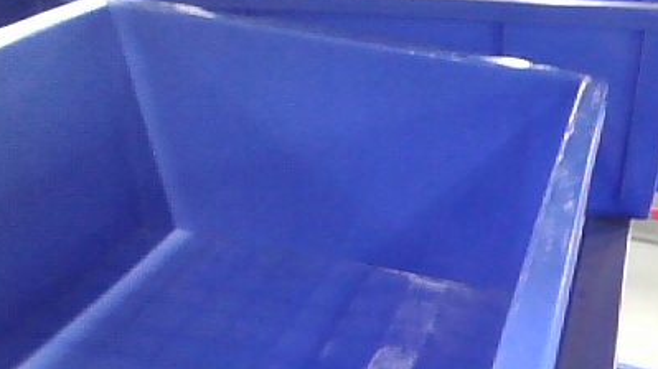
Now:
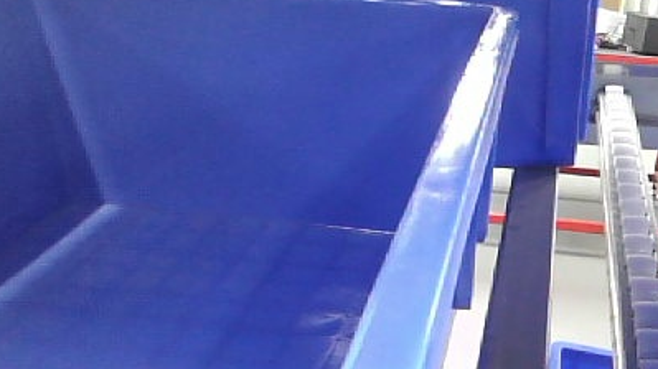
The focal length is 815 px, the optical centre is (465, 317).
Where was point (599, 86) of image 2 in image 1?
out of view
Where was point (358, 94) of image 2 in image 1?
[436, 149]
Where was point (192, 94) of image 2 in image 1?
[269, 134]
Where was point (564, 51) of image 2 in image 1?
[651, 109]
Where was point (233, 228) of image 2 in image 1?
[299, 266]
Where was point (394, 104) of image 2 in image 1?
[472, 161]
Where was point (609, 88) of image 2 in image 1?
out of view
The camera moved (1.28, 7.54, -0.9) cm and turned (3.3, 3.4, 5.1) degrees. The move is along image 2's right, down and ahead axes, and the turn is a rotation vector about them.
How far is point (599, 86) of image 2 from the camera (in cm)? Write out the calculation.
In image 1: out of view, so can't triangulate
Estimated depth ≈ 101.7 cm
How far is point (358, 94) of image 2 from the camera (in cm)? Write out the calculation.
In image 1: (436, 149)
Lens distortion: small
Corrected for the turn = (436, 149) rotated by (-3.3, -3.4, -5.1) degrees = (375, 202)
Parallax in y = 202 - 94 = 108 px
Pixels from centre = 202 - 317 = -115 px
Depth = (focal length × move down - pixels from centre × move ahead) / parallax = (815 × 7.54 - (-115) × (-0.9)) / 108 = (6145.1 - 103.5) / 108 = 6041.6 / 108 = 55.9 cm
